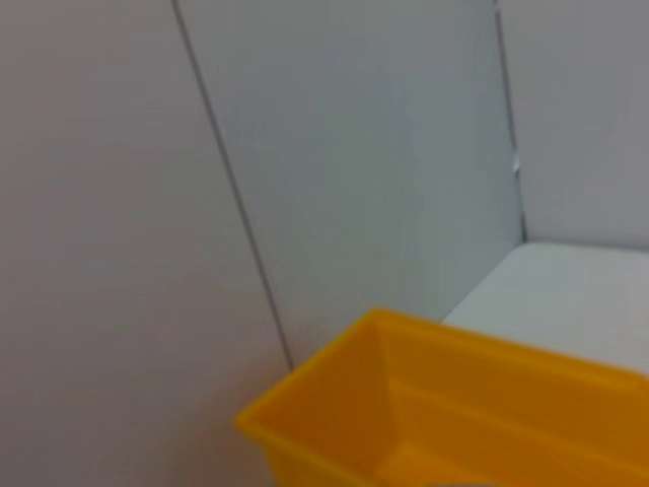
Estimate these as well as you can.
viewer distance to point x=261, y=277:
43.9 centimeters
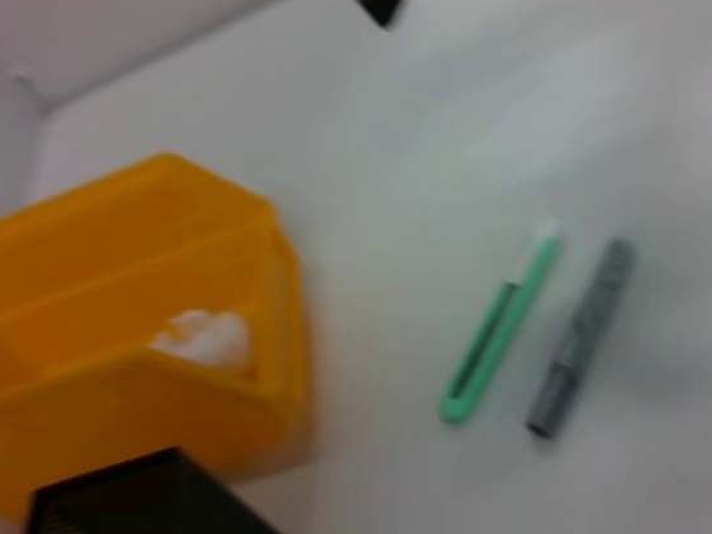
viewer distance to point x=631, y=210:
42.7 centimeters
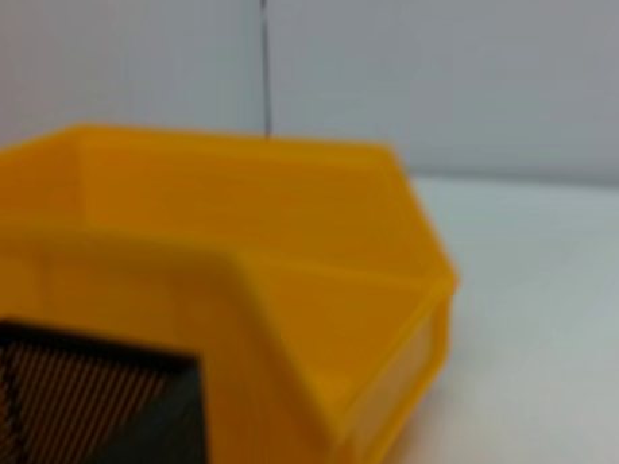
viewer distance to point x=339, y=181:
37.6 centimeters
